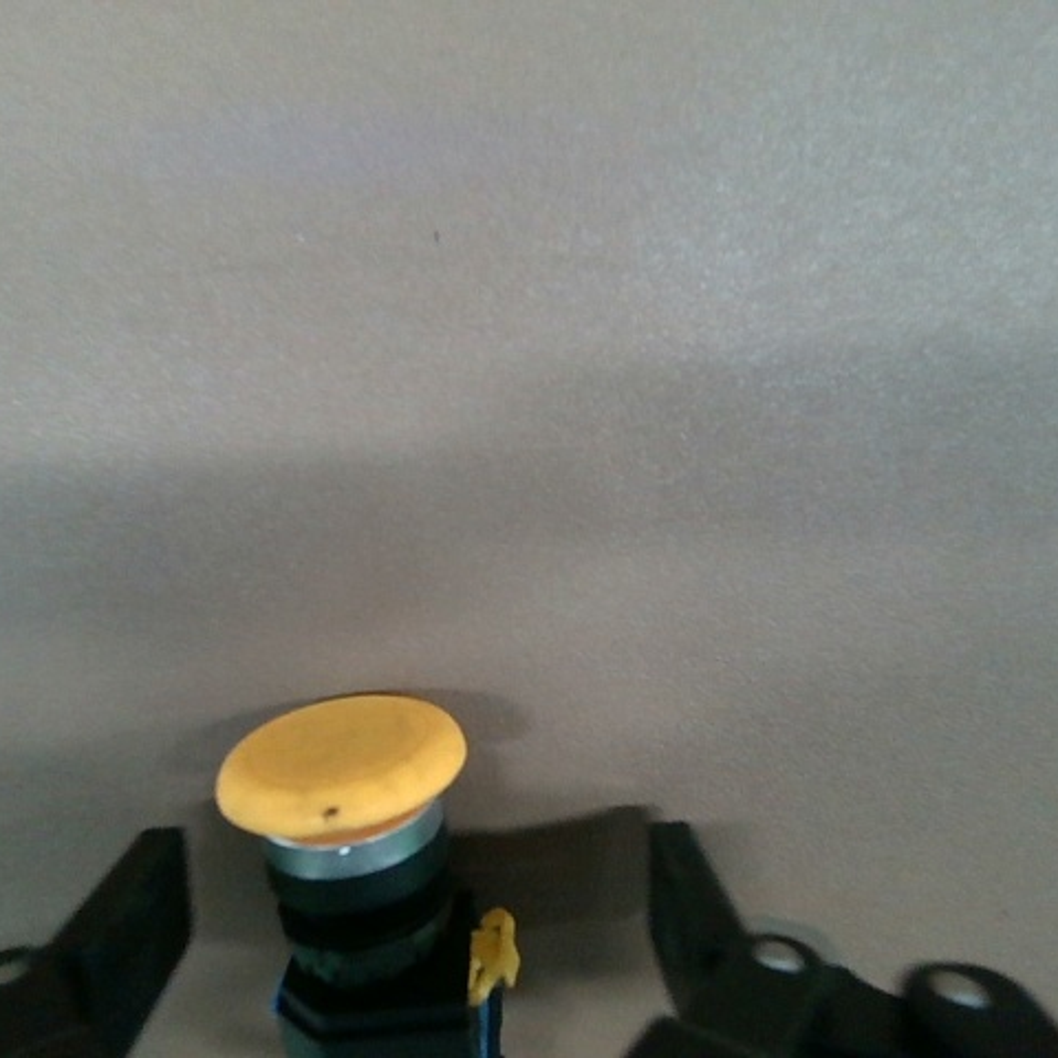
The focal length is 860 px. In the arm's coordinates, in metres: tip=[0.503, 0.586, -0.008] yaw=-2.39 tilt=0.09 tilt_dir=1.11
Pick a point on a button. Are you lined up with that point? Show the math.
Button: pixel (342, 776)
Spot straight below the gripper: (418, 842)
Gap right in the picture ≈ -0.007 m
Gap up in the picture ≈ 0.027 m
Picture right, in the arm's axes = (cos(yaw), sin(yaw)) = (cos(-2.39), sin(-2.39)) = (-0.731, -0.683)
Picture up, in the arm's axes = (-sin(yaw), cos(yaw)) = (0.683, -0.731)
Move = gap right * picture right + gap up * picture up = -0.007 * (-0.731, -0.683) + 0.027 * (0.683, -0.731) = (0.024, -0.015) m
Goal = tip + move = (0.503, 0.586) + (0.024, -0.015) = (0.527, 0.571) m
Length of the move = sqrt(0.024^2 + (-0.015)^2) = 0.028 m
Lined up (within 0.02 m)? 0.028 >= 0.02, so no
